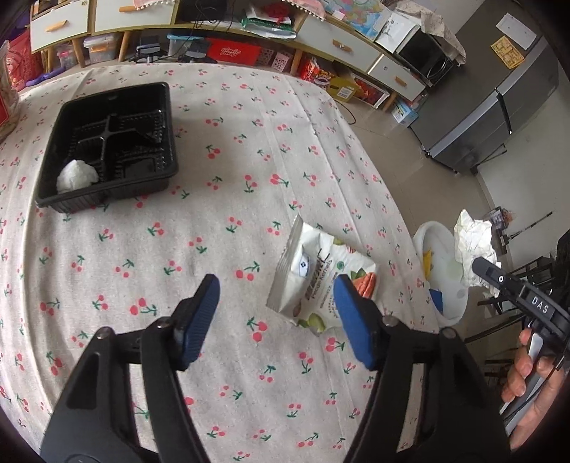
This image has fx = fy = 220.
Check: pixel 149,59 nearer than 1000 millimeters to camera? Yes
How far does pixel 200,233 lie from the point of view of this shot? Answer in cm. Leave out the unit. 15.2
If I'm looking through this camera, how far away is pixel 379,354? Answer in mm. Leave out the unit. 61
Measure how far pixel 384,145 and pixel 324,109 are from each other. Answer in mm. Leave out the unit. 929
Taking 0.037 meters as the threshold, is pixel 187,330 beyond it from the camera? Yes
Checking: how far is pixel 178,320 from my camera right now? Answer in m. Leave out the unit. 0.071
